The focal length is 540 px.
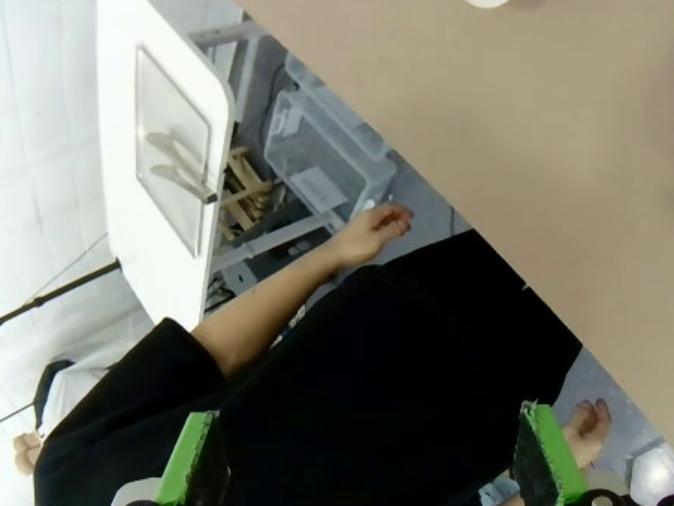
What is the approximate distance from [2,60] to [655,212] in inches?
67.47

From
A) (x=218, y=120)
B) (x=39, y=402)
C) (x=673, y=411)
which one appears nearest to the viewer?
(x=673, y=411)

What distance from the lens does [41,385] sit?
2465 millimetres

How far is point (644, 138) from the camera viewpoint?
1.266 feet

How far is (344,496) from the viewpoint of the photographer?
509mm

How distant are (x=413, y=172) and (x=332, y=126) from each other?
1.089 ft

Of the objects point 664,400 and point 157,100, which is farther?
point 157,100

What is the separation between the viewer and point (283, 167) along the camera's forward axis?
2.128 metres

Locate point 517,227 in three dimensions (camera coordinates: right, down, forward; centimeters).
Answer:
(18.1, -2.6, 52.3)

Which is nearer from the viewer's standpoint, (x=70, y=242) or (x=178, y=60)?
(x=178, y=60)

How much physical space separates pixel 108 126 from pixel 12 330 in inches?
55.76

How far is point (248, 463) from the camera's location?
505 mm

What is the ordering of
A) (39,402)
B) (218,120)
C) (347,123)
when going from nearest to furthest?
(218,120) → (347,123) → (39,402)

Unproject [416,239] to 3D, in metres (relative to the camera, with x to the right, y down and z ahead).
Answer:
(0.295, -0.051, 2.003)

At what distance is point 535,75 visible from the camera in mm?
439

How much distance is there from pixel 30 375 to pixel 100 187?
46.97 inches

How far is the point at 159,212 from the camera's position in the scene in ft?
4.164

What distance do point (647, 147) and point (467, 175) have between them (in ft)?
0.648

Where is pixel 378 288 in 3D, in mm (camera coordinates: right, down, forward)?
(52, 44, 670)

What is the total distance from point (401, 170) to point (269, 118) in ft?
2.079

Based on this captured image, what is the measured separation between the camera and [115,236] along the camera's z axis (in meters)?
1.684

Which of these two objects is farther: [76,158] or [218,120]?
[76,158]

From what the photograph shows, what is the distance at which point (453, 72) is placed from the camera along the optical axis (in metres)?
0.503
